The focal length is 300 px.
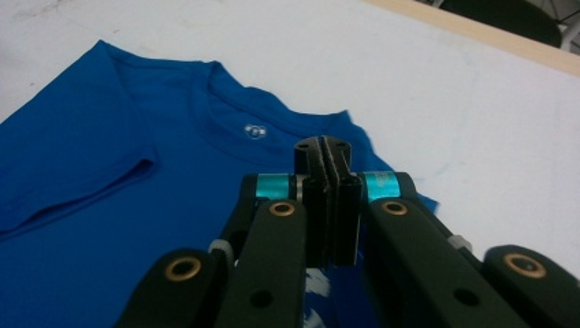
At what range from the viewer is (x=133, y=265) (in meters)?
0.168

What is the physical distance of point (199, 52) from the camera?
27.6 centimetres

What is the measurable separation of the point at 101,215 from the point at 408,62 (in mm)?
281

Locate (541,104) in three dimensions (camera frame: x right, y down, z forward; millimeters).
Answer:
(222, -52, 260)

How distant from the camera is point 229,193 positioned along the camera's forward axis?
0.642 feet

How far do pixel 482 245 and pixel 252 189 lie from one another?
171 millimetres

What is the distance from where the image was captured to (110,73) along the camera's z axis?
232mm

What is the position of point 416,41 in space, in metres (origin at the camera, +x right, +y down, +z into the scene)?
(0.129, -0.124, 0.301)

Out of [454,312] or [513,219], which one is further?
[513,219]

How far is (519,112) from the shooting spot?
0.832ft

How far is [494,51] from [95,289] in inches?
15.28

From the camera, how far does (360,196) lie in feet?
0.277

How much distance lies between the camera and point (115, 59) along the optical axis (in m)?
0.259

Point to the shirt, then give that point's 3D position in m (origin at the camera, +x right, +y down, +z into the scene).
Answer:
[103,170], at (-0.126, 0.004, 0.201)

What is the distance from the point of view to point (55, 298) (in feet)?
0.516

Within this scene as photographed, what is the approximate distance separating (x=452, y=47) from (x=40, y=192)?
0.368m

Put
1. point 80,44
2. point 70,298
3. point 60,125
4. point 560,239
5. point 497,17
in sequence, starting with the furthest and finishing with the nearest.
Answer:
point 497,17 → point 80,44 → point 60,125 → point 560,239 → point 70,298

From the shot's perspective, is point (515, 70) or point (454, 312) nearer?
point (454, 312)
